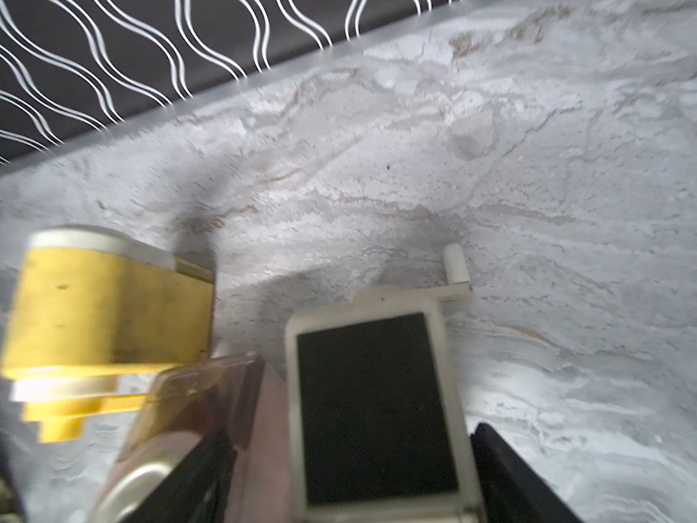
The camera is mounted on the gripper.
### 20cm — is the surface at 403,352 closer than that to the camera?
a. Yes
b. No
a

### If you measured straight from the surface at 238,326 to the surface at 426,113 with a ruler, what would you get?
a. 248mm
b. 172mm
b

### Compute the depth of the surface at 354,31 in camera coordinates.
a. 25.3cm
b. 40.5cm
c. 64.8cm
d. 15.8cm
a

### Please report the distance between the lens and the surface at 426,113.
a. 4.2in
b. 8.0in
b

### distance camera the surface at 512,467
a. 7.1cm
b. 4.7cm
a

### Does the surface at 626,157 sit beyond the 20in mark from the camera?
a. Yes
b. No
b

